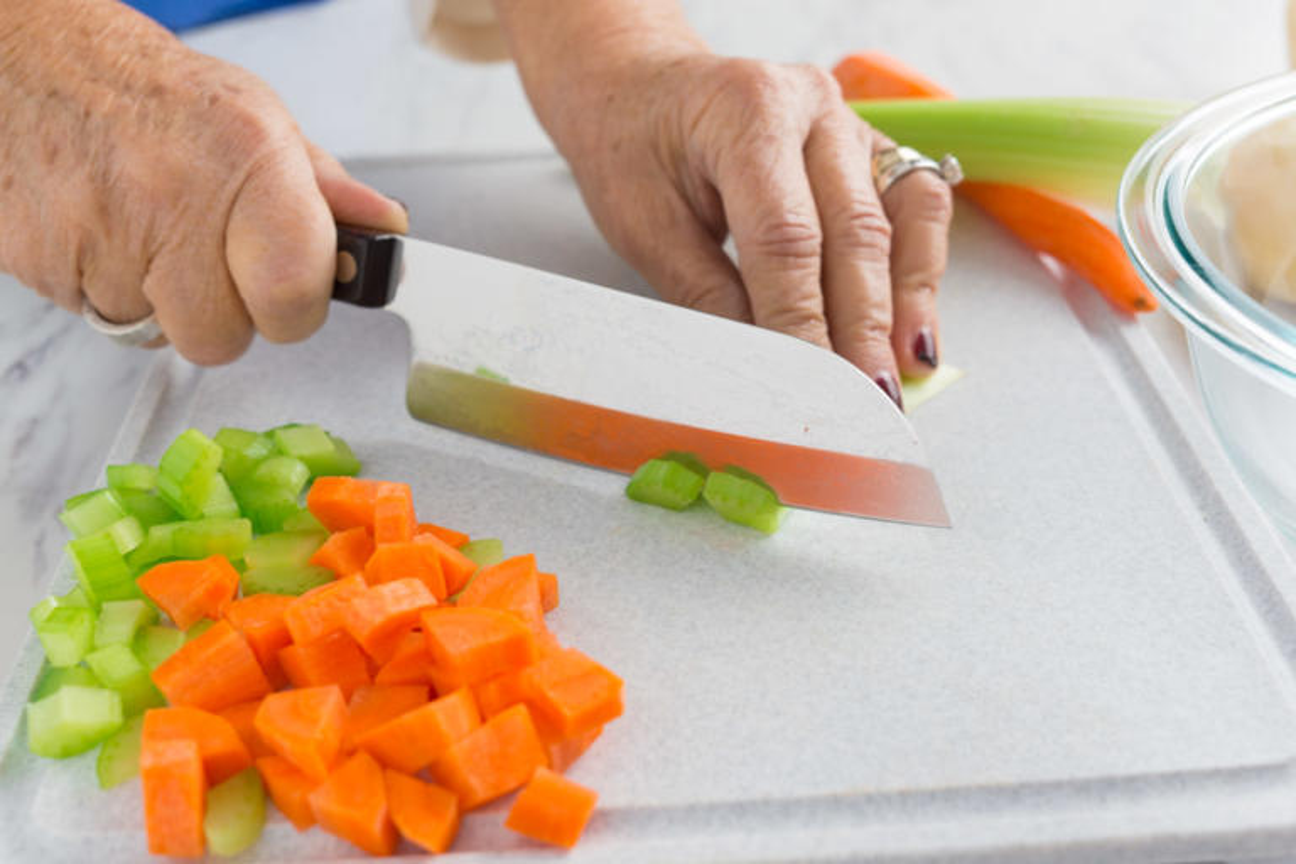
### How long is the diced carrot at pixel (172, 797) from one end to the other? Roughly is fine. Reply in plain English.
I'd put the diced carrot at pixel (172, 797) at 28 mm.

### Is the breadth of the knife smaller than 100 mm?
yep

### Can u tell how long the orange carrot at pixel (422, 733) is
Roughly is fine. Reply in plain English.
Probably 28 mm.

